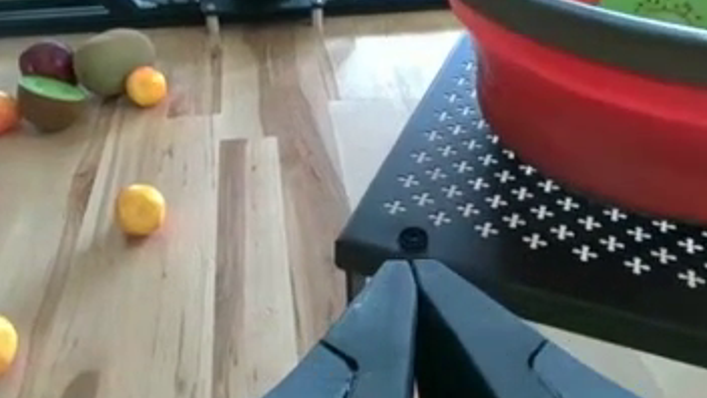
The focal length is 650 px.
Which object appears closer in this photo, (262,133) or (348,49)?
(262,133)

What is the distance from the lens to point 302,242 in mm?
414

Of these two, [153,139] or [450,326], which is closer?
[450,326]

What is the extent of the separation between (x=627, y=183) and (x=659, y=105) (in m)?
0.039

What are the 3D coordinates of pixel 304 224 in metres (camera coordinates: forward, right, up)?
(0.426, -0.032, -0.016)

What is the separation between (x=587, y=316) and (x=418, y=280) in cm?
11.6

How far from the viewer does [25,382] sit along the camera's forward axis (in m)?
0.332

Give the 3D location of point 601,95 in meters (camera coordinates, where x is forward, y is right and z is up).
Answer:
(0.174, 0.067, 0.028)

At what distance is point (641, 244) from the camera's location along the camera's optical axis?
211 millimetres

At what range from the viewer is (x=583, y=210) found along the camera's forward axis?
224 millimetres

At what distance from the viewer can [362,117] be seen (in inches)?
20.80

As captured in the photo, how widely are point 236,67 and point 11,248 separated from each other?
0.265 m

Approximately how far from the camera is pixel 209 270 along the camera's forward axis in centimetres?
39.4

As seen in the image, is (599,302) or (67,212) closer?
(599,302)

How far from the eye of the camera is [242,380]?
33.3 centimetres

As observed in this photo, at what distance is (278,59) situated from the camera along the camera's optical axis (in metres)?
0.609
